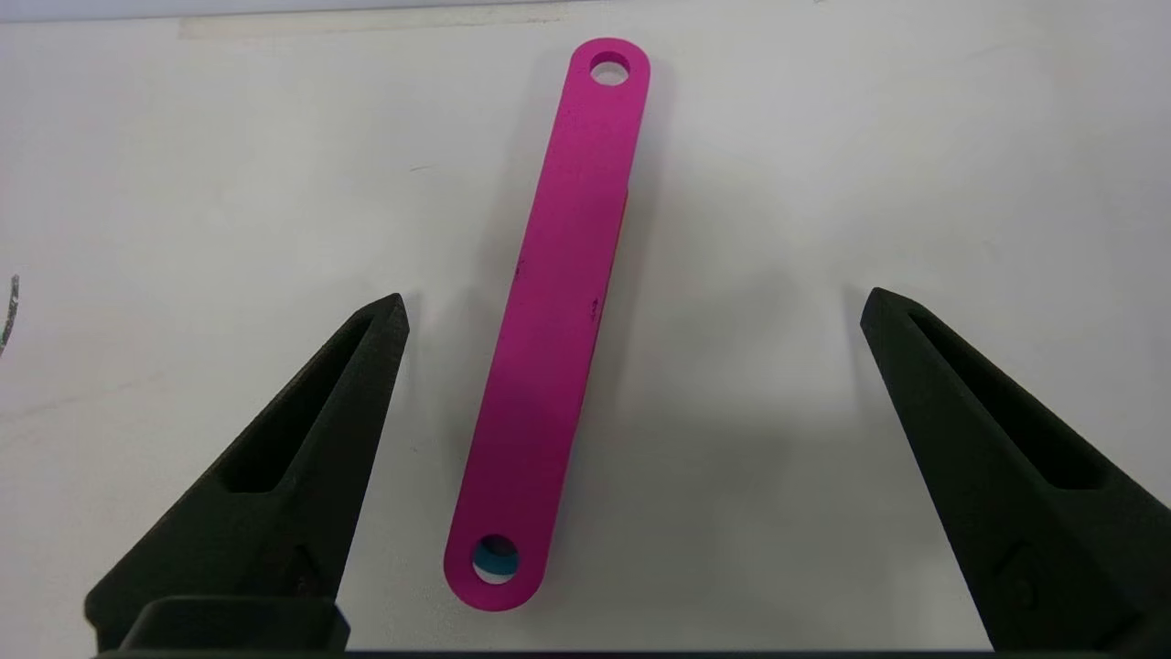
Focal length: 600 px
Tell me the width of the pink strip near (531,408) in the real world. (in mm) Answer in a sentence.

To grasp the pink strip near (531,408), the gripper must open about 21 mm.

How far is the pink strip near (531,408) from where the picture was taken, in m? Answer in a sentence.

From where the picture was taken, the pink strip near (531,408) is about 0.124 m away.

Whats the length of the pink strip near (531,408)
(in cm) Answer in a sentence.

Tip to tip, the pink strip near (531,408) measures about 13.3 cm.

